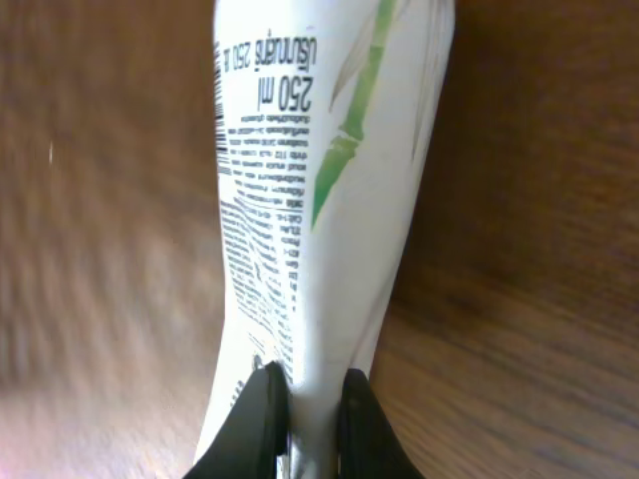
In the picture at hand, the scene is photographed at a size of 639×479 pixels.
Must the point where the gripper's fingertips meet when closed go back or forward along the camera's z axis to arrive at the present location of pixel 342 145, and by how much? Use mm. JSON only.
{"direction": "back", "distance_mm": 18}

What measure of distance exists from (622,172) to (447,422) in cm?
7.1

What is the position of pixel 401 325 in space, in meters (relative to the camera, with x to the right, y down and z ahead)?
(0.022, 0.023, 0.117)

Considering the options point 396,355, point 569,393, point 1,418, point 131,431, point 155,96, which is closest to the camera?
point 569,393

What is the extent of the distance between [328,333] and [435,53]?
0.187 ft

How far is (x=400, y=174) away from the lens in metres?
0.084

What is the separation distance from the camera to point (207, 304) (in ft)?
0.501

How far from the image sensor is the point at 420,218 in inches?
4.40

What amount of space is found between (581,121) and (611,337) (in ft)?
0.152

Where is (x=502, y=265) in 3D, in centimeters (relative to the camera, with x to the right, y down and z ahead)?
(4.3, 0.6, 10.3)

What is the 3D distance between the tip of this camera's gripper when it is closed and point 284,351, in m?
0.014

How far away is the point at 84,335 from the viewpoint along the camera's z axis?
0.638 feet

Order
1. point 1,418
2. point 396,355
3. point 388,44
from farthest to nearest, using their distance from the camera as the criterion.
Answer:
point 1,418 > point 396,355 > point 388,44

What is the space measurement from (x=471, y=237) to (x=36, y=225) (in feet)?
0.674

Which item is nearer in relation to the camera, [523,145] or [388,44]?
[388,44]

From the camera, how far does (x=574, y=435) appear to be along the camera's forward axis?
99mm

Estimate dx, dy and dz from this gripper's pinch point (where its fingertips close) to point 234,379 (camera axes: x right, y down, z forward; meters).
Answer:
(-0.024, 0.012, 0.046)

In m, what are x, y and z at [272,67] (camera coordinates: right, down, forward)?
(-0.008, -0.031, 0.076)

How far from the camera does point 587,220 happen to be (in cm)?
9.4

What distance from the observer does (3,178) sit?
22.2cm

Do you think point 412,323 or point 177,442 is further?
point 177,442

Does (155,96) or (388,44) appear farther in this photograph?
(155,96)

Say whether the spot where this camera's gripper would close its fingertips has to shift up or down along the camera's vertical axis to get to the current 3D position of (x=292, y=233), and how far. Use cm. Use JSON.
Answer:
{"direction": "up", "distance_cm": 3.6}

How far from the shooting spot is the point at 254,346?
0.116 meters

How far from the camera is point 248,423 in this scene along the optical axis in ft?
0.222

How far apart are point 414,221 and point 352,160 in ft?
0.132

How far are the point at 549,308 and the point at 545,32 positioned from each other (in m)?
0.061
